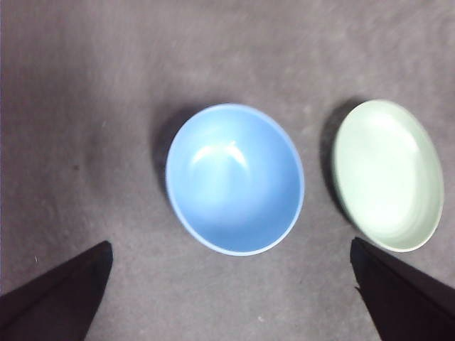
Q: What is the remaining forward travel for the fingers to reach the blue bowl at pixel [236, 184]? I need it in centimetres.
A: 21.1
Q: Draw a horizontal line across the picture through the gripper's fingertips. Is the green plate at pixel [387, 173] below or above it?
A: above
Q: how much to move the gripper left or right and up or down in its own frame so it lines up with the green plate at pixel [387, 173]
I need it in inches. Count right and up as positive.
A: (8.4, -3.5)
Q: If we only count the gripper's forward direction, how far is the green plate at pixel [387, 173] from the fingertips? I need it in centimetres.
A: 31.4
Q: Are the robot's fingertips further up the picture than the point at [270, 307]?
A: yes
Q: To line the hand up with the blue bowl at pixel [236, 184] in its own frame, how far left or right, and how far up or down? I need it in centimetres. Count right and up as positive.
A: (0.3, -6.2)
